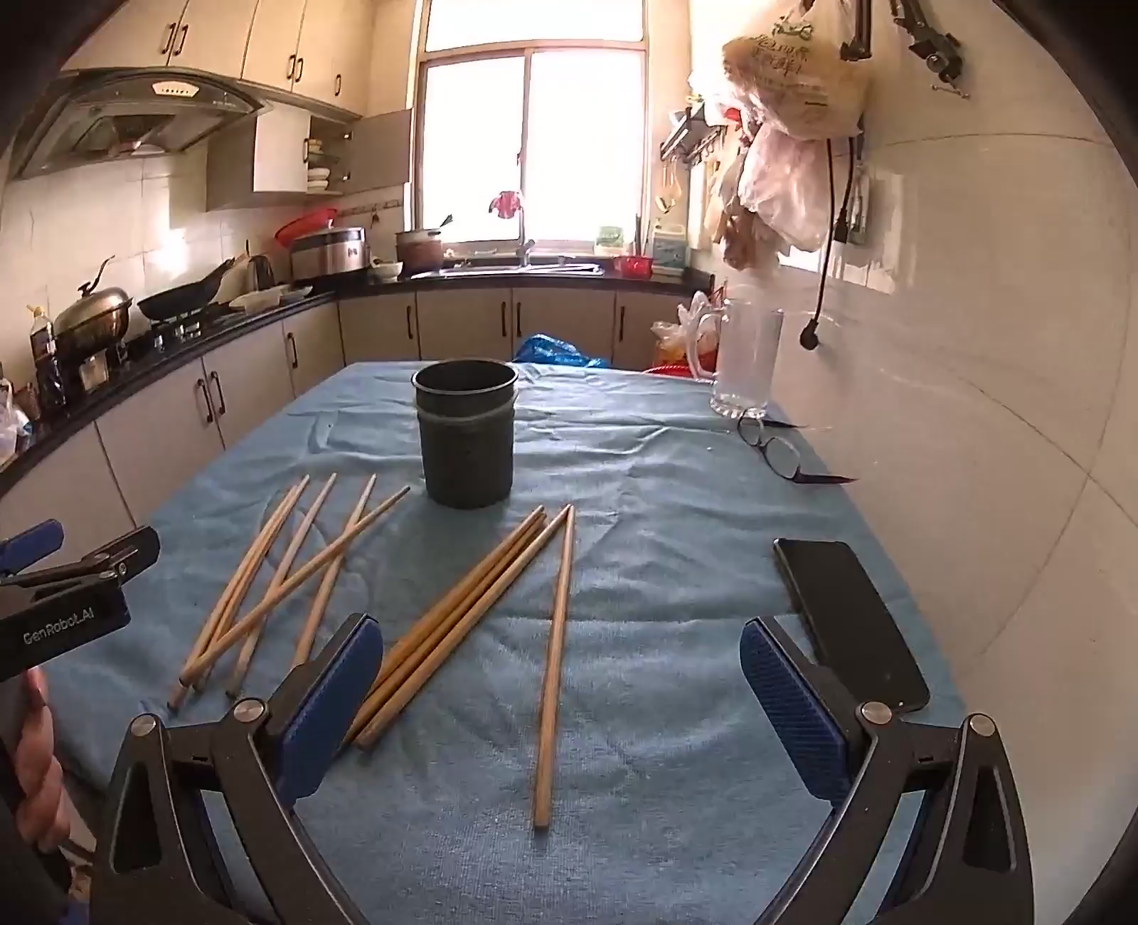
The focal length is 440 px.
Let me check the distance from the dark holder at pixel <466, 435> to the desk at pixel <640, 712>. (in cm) 21.8 centimeters.
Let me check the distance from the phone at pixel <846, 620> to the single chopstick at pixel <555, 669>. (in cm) 19.5 centimeters.
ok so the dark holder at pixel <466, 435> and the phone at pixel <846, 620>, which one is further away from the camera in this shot The dark holder.
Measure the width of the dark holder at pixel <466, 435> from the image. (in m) 0.073 meters.
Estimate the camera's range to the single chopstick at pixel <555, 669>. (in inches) 8.6 inches.
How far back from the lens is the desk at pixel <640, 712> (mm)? 200 millimeters.
